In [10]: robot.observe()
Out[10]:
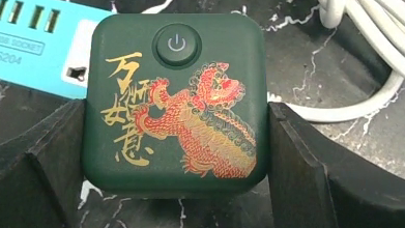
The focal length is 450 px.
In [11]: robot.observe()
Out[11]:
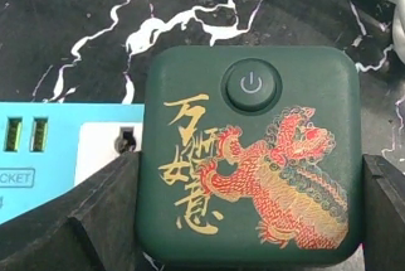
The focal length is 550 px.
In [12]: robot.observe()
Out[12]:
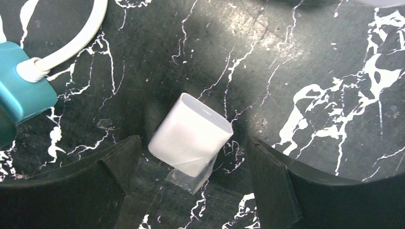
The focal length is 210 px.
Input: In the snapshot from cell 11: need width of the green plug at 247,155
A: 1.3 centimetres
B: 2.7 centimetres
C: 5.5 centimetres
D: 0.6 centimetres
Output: C
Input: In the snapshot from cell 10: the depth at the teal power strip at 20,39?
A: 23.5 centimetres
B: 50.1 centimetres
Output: A
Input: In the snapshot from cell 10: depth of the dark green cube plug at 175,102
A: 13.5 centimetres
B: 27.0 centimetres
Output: A
